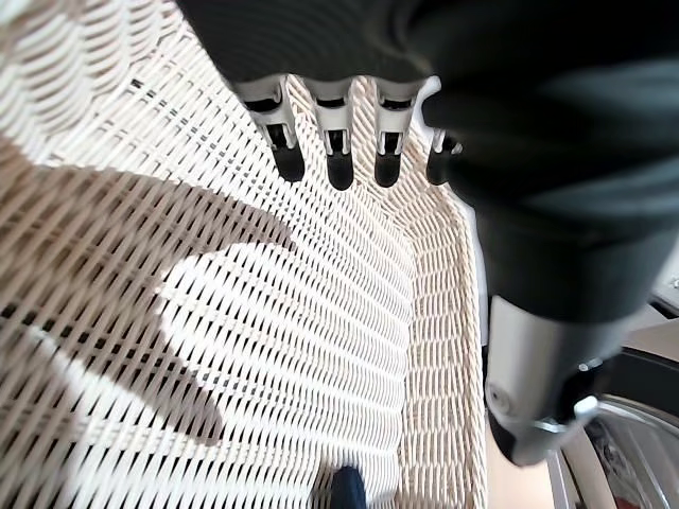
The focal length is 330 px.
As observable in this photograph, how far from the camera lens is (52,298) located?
110 mm

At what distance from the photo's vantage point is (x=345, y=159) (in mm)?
139

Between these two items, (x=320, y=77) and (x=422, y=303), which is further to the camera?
(x=422, y=303)

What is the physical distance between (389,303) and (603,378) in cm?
22.1

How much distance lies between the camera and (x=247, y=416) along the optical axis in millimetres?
159

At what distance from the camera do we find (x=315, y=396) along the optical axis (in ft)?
0.648

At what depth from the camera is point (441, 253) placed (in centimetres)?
33.8

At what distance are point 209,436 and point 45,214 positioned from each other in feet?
0.346

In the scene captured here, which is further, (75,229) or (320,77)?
(75,229)

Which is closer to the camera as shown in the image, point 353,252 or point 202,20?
point 202,20

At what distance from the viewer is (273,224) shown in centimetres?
20.0

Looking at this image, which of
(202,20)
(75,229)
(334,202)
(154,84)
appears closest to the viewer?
(202,20)

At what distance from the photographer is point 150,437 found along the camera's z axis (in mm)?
125

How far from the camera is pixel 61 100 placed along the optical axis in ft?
0.361

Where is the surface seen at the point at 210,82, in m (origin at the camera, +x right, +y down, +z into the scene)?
(-0.074, -0.104, 0.181)

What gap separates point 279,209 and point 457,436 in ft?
0.693

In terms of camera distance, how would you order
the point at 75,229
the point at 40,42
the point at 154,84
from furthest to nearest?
the point at 154,84
the point at 75,229
the point at 40,42

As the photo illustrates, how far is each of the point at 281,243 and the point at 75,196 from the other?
10.1 cm

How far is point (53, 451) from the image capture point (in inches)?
4.03

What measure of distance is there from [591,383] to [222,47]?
106 millimetres

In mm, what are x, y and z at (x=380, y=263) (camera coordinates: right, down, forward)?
(30, -8, 292)

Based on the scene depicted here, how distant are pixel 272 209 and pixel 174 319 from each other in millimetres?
89

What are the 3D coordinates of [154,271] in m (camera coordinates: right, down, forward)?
(-0.081, 0.000, 0.138)
